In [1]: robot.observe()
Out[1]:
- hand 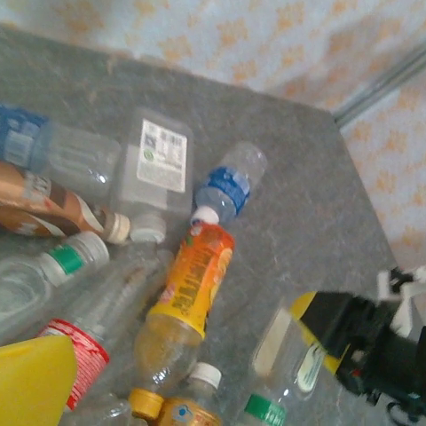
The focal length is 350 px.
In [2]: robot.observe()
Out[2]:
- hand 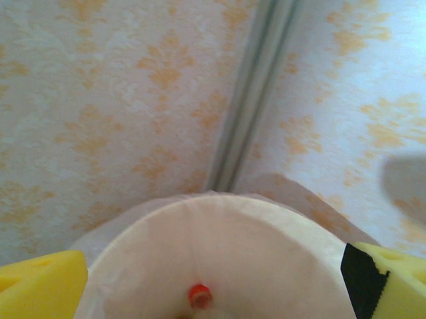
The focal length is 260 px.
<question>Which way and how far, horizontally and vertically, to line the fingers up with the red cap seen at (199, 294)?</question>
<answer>The offset is 16 mm to the left and 236 mm down.</answer>
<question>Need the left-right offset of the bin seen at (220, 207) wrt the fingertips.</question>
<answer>7 mm to the right to line up with the bin seen at (220, 207).</answer>
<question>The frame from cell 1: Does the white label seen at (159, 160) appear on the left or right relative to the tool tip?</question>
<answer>Going by the photo, left.</answer>
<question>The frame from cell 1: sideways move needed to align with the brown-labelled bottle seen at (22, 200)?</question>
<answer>Around 192 mm to the left.</answer>
